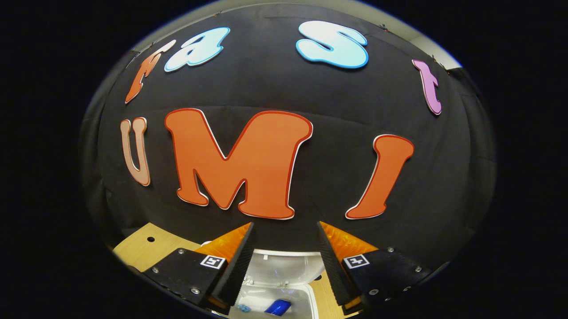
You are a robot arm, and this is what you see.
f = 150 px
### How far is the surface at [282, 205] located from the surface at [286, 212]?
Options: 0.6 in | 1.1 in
1.1 in

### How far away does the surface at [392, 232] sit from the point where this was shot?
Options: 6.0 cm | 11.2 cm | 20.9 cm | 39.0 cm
39.0 cm

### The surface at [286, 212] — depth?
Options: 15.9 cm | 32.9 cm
32.9 cm

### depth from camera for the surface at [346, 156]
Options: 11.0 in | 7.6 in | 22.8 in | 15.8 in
11.0 in

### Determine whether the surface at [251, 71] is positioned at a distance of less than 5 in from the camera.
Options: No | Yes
No

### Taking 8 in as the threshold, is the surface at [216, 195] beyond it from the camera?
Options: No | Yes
Yes

